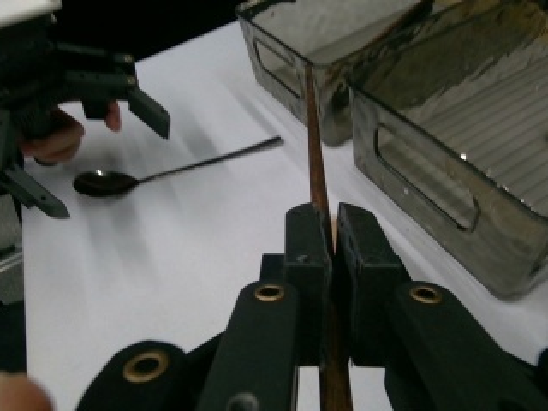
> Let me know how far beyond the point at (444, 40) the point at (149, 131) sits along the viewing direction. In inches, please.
4.9 inches
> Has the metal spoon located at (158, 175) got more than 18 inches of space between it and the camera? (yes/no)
no
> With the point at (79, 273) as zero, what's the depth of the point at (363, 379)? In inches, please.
-3.7 inches
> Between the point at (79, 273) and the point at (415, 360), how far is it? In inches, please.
11.3 inches
